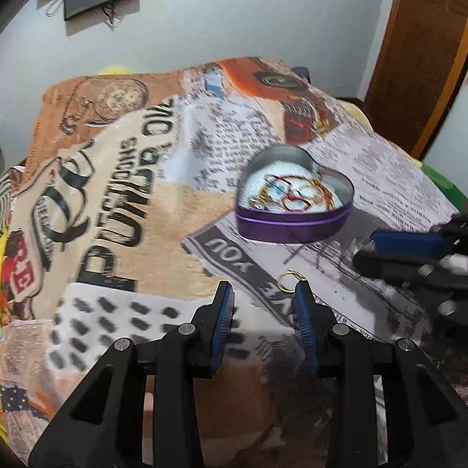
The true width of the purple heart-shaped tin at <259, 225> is 92 mm.
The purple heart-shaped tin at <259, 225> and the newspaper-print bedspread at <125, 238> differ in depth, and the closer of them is the newspaper-print bedspread.
